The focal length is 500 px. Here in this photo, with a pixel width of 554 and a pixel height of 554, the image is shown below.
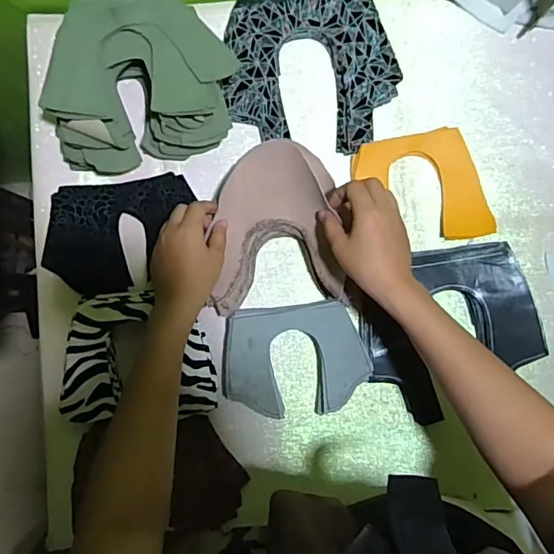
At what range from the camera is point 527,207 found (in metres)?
0.564

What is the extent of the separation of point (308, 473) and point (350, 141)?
0.378 m

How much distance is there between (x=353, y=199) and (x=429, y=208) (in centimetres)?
14.0

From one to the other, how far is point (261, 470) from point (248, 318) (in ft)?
0.572

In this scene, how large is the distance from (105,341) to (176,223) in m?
0.154

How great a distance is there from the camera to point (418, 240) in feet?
1.889

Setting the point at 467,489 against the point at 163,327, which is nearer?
the point at 163,327

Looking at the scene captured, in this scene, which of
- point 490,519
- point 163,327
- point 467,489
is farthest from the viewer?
point 467,489

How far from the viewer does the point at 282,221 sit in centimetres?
54.4

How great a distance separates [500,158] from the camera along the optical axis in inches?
22.61

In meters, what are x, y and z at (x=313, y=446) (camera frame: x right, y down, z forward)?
(0.042, 0.192, 0.568)

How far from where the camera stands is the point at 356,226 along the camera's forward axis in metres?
0.466

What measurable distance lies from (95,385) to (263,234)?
0.241m

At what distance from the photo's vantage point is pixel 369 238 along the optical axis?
459 mm

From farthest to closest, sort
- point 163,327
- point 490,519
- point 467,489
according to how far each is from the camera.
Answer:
point 467,489 → point 490,519 → point 163,327

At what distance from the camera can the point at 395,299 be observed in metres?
0.444

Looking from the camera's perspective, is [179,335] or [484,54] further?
[484,54]

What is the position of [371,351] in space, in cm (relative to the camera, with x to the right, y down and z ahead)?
(10.4, 8.2, 55.2)

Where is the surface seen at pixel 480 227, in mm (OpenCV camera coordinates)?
(227, -55, 558)

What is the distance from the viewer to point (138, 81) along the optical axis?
1.912ft

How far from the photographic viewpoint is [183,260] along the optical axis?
0.469 m

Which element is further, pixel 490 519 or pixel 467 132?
pixel 467 132

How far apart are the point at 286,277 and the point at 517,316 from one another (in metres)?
0.255
